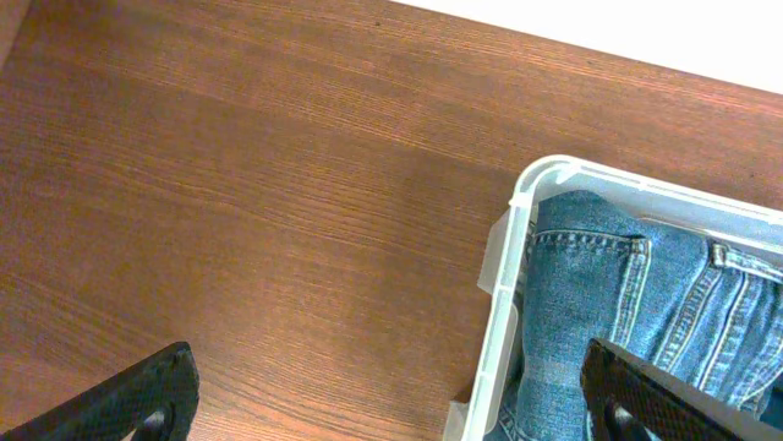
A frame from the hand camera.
Operator: Work out how far the gripper fingertips are from the jeans seen at (634, 282).
a) 4 inches b) 8 inches
Robot: b
Operator: How far should you strafe to line up with the container seen at (743, 224)?
a) left 9 inches b) right 9 inches
Robot: b
Operator: What's the distance from my viewpoint to the container seen at (743, 224)?
a) 10 inches b) 21 inches
Robot: a
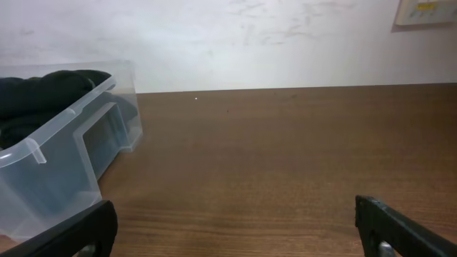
Operator: Work out how far the gripper fingertips are from the container seen at (54, 164).
a) 9 inches b) 6 inches
Robot: a
